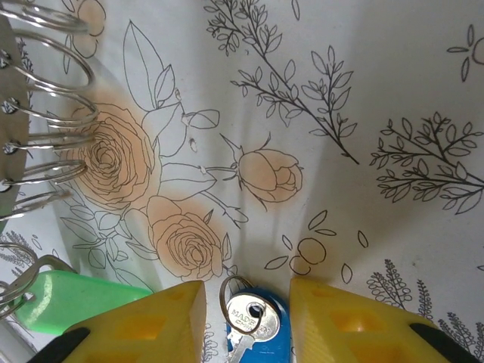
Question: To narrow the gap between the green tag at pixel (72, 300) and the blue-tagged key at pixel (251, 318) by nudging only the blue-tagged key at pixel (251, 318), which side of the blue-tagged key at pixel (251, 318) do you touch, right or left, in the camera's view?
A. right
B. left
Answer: A.

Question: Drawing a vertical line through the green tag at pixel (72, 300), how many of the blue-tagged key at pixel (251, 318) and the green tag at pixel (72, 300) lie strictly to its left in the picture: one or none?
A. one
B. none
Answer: B.

